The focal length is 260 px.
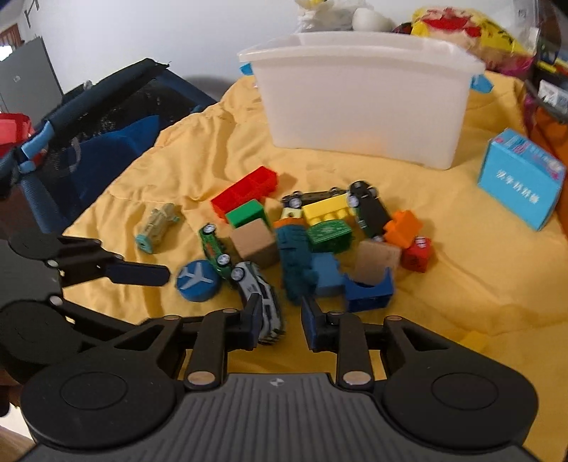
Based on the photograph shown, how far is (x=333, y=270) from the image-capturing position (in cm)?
18.3

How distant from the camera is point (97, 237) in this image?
27.1 cm

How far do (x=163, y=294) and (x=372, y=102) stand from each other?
0.27 metres

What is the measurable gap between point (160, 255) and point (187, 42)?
93.7 cm

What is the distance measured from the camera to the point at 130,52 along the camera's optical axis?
0.80 m

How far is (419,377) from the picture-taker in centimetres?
5.1

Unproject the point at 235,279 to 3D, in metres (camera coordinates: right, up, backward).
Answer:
(-0.032, -0.028, -0.180)

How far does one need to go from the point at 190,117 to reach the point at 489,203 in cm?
47.9

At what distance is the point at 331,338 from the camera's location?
0.319ft

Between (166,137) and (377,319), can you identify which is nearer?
(377,319)

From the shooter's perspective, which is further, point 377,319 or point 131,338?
point 377,319

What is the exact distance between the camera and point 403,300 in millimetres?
172

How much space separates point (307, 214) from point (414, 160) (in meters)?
0.16

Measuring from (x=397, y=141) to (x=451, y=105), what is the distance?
78 millimetres

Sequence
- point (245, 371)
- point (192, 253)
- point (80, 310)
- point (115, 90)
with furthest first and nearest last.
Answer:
point (115, 90) > point (192, 253) > point (245, 371) > point (80, 310)

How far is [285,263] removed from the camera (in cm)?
18.6

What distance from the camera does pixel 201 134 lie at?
0.37 meters

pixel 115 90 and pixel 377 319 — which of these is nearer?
pixel 377 319

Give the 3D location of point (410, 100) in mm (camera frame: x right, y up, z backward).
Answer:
(129, 138, -215)

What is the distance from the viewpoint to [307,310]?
4.66 inches

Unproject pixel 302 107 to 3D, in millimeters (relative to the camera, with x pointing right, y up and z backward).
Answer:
(24, 148, -274)

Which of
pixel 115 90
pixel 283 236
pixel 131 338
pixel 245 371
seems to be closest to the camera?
pixel 131 338

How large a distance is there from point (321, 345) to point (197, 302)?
0.13 m
